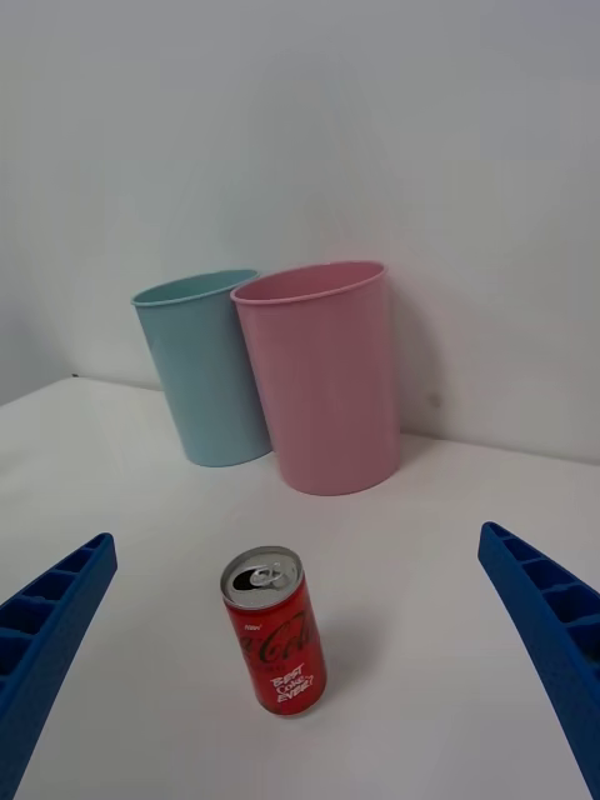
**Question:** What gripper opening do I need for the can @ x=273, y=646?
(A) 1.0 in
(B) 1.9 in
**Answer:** (B)

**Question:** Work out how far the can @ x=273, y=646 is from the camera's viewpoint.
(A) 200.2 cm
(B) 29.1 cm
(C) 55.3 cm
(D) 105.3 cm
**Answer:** (B)

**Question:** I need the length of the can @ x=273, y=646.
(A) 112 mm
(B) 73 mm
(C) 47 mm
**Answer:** (A)

